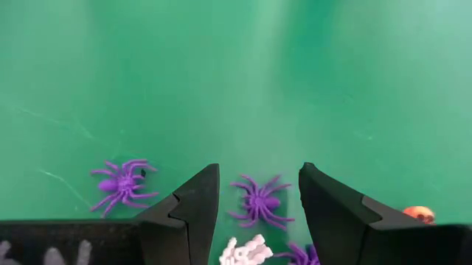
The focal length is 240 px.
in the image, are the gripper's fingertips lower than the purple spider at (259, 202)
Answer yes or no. No.
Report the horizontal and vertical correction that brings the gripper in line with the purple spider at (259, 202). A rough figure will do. 0 centimetres to the left and 2 centimetres down, roughly.
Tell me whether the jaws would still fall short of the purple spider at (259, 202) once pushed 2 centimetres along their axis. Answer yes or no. no
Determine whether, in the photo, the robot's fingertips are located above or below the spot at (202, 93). In the photo, the robot's fingertips are below the spot at (202, 93).
